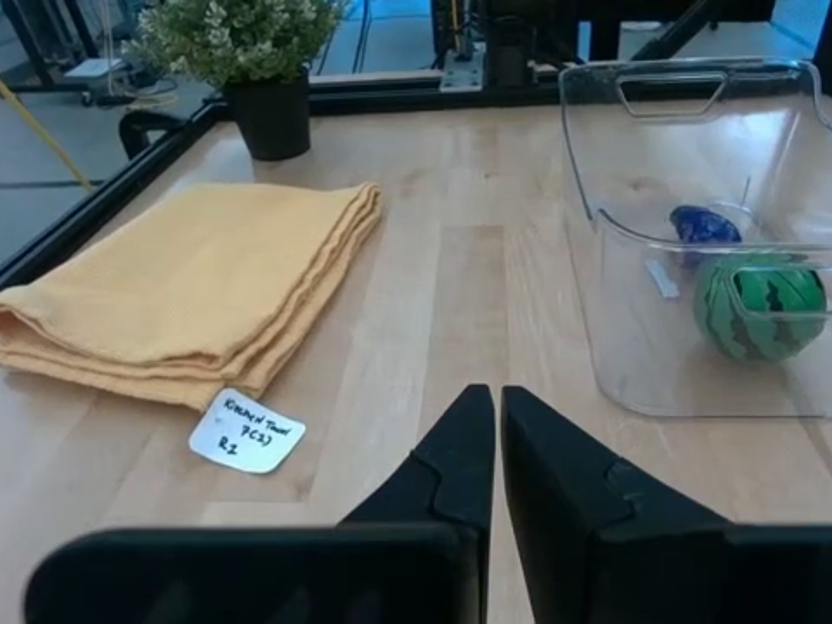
The width of the small paper tag at (245, 435) is 1.3 in.
The photo places the small paper tag at (245, 435) at a depth of 11.3 in.
The dark-green striped ball lies at roughly 9.5 in from the camera.
